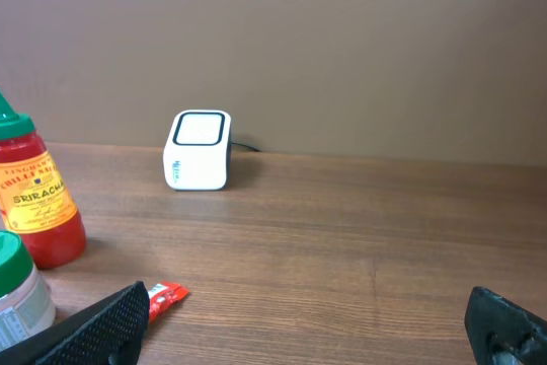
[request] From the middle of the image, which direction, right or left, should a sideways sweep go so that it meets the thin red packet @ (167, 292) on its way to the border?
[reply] Left.
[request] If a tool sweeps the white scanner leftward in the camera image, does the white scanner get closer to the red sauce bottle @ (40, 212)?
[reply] Yes.
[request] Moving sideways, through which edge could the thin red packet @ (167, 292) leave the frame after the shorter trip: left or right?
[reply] Left.
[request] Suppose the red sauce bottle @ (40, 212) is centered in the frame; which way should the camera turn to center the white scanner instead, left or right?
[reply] Right.
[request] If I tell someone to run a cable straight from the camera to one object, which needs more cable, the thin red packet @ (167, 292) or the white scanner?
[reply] The white scanner.
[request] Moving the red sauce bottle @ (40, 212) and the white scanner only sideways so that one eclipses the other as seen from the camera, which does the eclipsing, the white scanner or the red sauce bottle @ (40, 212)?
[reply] The red sauce bottle.
